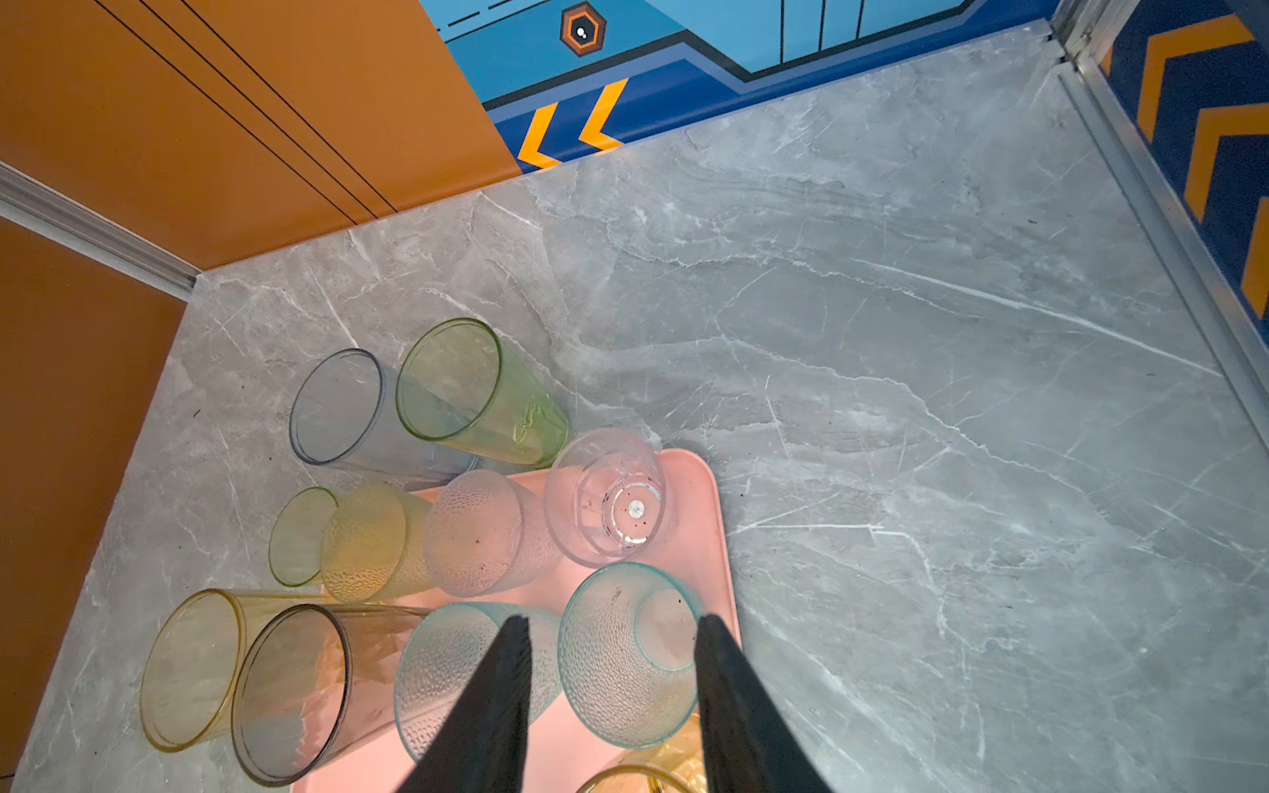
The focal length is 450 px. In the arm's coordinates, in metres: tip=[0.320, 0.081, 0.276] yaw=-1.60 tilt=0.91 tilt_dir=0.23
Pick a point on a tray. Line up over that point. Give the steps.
Tray: at (708, 494)
Going straight down, the gripper lands at: (733, 606)
Gap right in the picture ≈ -0.011 m
Gap up in the picture ≈ 0.075 m
Picture right, in the arm's axes = (cos(yaw), sin(yaw)) = (cos(-1.60), sin(-1.60)) = (-0.029, -1.000)
Picture up, in the arm's axes = (-sin(yaw), cos(yaw)) = (1.000, -0.029)
Move = gap right × picture right + gap up × picture up = -0.011 × (-0.029, -1.000) + 0.075 × (1.000, -0.029) = (0.075, 0.009) m
Goal = tip + move = (0.320, 0.081) + (0.075, 0.009) = (0.395, 0.090) m
Length of the move = √(0.075² + 0.009²) = 0.076 m
Lined up to begin with (within 0.02 m)? 0.076 ≥ 0.02, so no
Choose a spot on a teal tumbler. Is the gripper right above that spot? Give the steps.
Teal tumbler: at (628, 653)
Going straight down, the gripper lands at: (733, 606)
Gap right in the picture ≈ -0.045 m
Gap up in the picture ≈ -0.019 m
Picture right, in the arm's axes = (cos(yaw), sin(yaw)) = (cos(-1.60), sin(-1.60)) = (-0.029, -1.000)
Picture up, in the arm's axes = (-sin(yaw), cos(yaw)) = (1.000, -0.029)
Move = gap right × picture right + gap up × picture up = -0.045 × (-0.029, -1.000) + (-0.019) × (1.000, -0.029) = (-0.018, 0.046) m
Goal = tip + move = (0.320, 0.081) + (-0.018, 0.046) = (0.302, 0.127) m
Length of the move = √((-0.018)² + 0.046²) = 0.049 m
Lined up (within 0.02 m)? 0.049 ≥ 0.02, so no
